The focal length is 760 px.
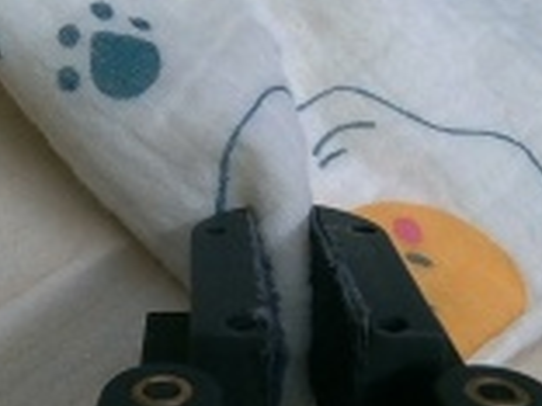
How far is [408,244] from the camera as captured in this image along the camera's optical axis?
106mm

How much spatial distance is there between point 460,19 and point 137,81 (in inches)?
2.66

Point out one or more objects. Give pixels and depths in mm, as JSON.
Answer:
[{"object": "cloth", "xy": [449, 32], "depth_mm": 134}]

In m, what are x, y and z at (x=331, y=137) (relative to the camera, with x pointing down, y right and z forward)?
(-0.010, 0.009, 0.111)

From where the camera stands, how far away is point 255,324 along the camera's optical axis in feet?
0.244

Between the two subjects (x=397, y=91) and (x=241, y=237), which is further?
(x=397, y=91)

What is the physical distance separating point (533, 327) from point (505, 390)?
1.93 inches

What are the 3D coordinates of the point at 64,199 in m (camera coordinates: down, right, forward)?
(-0.001, -0.032, 0.114)

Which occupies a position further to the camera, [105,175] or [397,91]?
[397,91]

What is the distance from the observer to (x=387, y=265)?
0.083 m

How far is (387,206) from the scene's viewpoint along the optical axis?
10.8 cm

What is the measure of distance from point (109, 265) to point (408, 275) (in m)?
0.048

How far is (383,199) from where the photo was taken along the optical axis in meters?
0.109

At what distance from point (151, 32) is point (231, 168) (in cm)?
2.2

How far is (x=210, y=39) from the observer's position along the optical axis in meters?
0.104

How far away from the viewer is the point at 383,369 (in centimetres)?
7.2

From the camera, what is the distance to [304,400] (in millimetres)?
91
